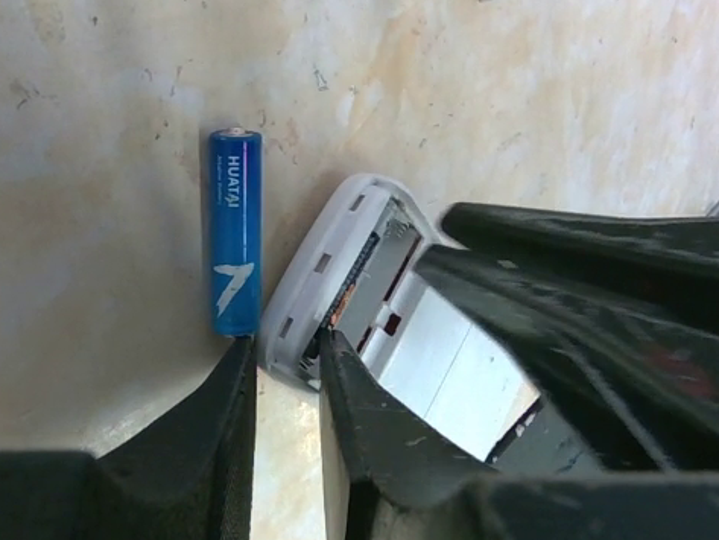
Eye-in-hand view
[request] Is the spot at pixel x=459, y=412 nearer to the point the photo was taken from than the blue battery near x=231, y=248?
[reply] No
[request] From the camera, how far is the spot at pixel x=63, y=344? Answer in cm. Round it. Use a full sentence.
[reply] Measured from the camera, the spot at pixel x=63, y=344 is 11 cm away.
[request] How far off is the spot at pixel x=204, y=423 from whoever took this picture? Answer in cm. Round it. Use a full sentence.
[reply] The depth of the spot at pixel x=204, y=423 is 9 cm.
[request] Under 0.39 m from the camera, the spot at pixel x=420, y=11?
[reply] Yes
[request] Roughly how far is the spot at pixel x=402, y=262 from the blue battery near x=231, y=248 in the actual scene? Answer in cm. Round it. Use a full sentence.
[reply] The real-world distance between the spot at pixel x=402, y=262 and the blue battery near x=231, y=248 is approximately 5 cm.
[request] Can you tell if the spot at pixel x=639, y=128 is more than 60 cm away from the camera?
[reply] No
